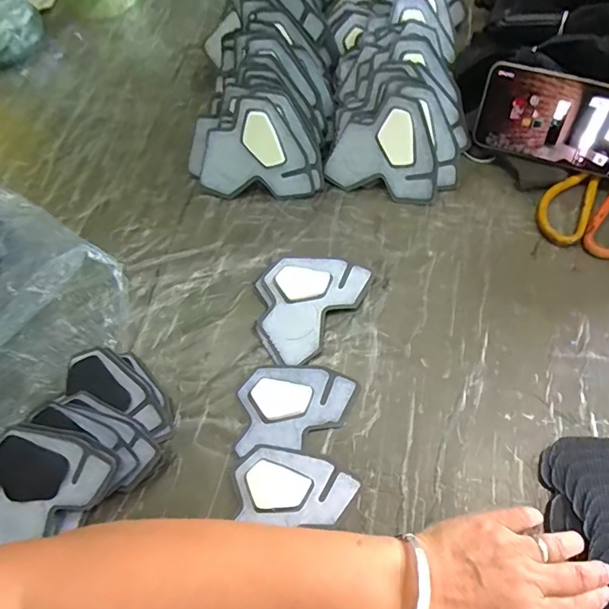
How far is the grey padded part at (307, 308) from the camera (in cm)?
45.1
